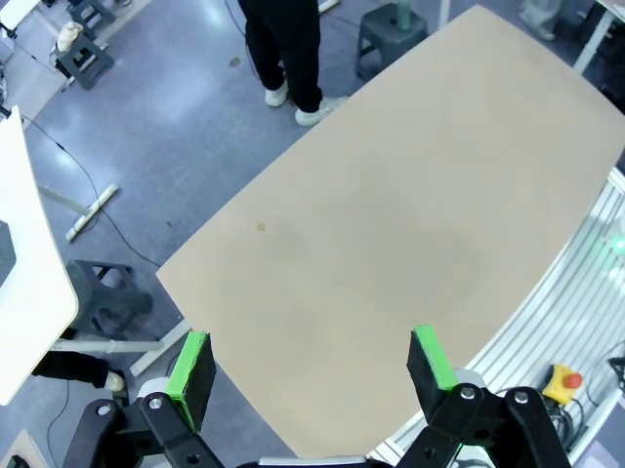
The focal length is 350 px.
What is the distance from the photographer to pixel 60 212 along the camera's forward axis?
2024mm

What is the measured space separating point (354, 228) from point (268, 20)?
0.95 m

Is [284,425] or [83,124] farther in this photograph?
[83,124]

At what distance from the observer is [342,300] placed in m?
0.69

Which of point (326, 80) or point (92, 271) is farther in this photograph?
point (326, 80)

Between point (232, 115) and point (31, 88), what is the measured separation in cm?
212.6

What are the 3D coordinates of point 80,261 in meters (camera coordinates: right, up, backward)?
(-1.063, -0.101, -1.390)

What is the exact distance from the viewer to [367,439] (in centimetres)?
60.6

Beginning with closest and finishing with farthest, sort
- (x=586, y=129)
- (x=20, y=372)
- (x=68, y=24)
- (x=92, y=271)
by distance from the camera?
1. (x=586, y=129)
2. (x=20, y=372)
3. (x=92, y=271)
4. (x=68, y=24)

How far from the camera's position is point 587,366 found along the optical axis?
66.9 cm

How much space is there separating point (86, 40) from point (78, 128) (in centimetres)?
68.7

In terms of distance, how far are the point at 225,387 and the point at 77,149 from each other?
198.0 centimetres

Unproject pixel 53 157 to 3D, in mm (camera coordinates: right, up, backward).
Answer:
(-2018, 643, -2198)

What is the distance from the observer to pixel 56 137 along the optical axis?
2255 mm

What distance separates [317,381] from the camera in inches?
25.65

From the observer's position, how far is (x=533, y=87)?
73.5 cm

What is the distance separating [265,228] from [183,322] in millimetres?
1114

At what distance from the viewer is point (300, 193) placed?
0.76 metres

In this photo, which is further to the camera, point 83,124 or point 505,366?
point 83,124

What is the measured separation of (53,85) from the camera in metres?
2.36

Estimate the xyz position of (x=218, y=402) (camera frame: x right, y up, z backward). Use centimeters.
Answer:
(-45.1, -78.2, -154.7)

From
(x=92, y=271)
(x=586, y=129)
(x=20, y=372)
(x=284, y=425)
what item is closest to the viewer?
(x=284, y=425)

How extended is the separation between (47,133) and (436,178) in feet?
10.03
